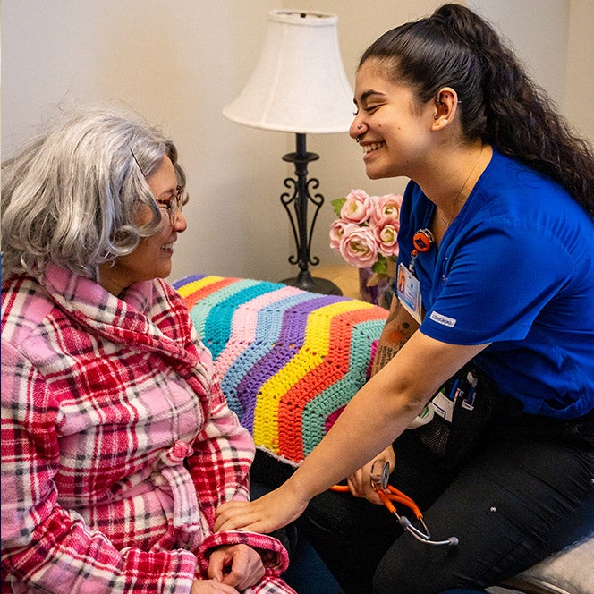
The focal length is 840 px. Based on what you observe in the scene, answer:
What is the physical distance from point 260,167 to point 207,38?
0.48 meters

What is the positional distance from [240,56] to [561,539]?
67.2 inches

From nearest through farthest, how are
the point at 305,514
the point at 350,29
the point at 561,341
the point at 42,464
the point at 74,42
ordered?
the point at 42,464
the point at 561,341
the point at 305,514
the point at 74,42
the point at 350,29

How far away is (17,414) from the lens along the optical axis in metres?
1.09

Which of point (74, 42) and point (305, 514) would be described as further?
point (74, 42)

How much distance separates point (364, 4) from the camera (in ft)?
8.32

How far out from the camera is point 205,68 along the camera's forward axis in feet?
7.96

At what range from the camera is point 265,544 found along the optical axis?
4.25 ft

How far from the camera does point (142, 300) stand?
1.35 meters

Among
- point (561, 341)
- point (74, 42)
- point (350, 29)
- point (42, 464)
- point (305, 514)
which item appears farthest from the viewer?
point (350, 29)

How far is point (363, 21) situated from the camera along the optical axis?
2559mm

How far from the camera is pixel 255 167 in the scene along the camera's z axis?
2725mm

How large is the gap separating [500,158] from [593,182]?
0.59 ft

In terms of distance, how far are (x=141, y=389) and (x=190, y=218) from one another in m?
1.27

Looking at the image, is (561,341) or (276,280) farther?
(276,280)

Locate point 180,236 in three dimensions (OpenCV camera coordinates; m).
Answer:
(-0.34, -0.18, 2.45)

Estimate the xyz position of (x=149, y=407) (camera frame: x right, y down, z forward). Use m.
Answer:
(-0.22, 0.17, 1.27)

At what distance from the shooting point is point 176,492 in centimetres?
130

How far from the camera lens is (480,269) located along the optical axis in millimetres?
1218

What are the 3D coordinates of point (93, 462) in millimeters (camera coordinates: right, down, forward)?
(-291, 237, 1202)

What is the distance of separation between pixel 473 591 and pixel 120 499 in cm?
61

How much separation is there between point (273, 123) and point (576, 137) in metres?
0.88

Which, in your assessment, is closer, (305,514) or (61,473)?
(61,473)
